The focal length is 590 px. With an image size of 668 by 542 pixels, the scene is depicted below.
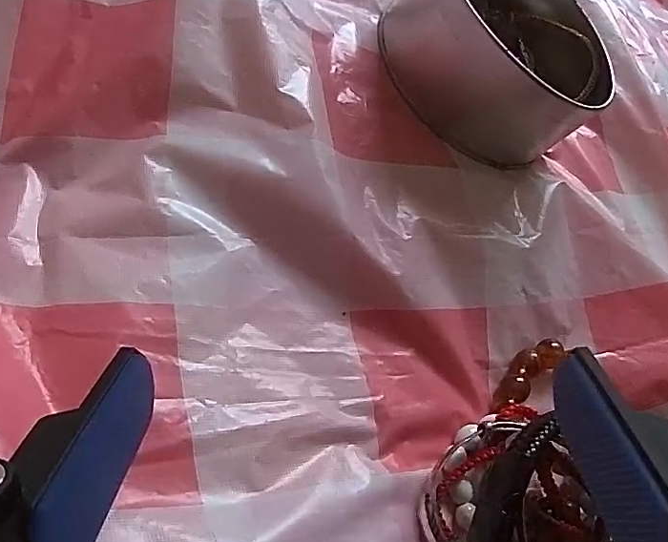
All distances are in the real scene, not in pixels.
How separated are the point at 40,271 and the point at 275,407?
0.07m

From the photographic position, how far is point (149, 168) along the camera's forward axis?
0.17m

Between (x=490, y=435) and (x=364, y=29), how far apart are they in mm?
166

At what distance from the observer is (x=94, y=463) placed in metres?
0.09

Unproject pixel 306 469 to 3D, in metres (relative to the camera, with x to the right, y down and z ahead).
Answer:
(-0.007, 0.053, 0.152)

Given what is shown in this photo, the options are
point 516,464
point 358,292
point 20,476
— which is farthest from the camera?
point 358,292

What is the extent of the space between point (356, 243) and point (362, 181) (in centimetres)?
2.4

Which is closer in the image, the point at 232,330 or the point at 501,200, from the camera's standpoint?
the point at 232,330

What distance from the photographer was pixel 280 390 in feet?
0.53

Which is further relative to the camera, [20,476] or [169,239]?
[169,239]

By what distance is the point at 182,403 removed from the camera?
0.475 ft

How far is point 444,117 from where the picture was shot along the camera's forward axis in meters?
0.22

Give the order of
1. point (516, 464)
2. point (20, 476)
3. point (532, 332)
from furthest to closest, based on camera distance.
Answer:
1. point (532, 332)
2. point (516, 464)
3. point (20, 476)

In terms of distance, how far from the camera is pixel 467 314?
0.20m

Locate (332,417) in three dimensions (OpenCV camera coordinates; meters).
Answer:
(-0.001, 0.042, 0.165)

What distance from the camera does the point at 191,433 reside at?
0.464ft

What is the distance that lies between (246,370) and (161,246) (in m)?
0.04

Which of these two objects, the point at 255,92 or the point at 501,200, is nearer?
the point at 255,92

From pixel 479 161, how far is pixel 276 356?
0.410 ft

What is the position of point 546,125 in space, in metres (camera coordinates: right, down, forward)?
(0.085, -0.057, 0.218)

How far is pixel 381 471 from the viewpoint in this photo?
16.3cm

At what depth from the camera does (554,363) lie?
21.4cm
